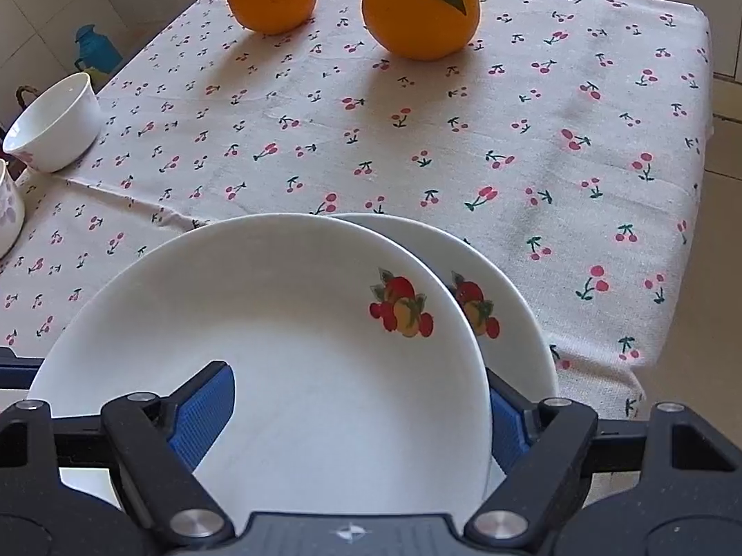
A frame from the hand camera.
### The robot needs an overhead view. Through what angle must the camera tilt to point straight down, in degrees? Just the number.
37

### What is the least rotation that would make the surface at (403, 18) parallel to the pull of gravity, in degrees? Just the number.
7

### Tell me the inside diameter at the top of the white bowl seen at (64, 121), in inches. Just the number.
4

